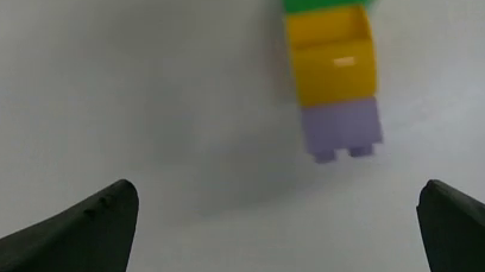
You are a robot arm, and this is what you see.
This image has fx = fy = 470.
At full length, the purple brick measures close to 3 centimetres.
The purple brick is roughly 2 centimetres across.
